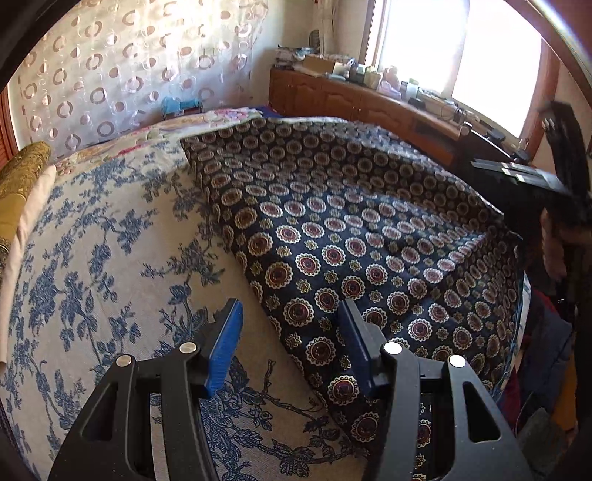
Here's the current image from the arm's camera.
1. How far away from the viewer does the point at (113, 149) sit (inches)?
The point at (113, 149) is at a depth of 32 in.
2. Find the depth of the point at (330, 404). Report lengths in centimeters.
From where the picture was taken, the point at (330, 404) is about 9 cm away.
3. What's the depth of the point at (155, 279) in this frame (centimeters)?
The point at (155, 279) sits 13 cm from the camera.
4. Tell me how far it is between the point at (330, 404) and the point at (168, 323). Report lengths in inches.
In the real scene, the point at (330, 404) and the point at (168, 323) are separated by 4 in, point to point.
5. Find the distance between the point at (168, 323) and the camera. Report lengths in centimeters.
The range from the camera to the point at (168, 323) is 12 cm.
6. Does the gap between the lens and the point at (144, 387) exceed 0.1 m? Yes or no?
no
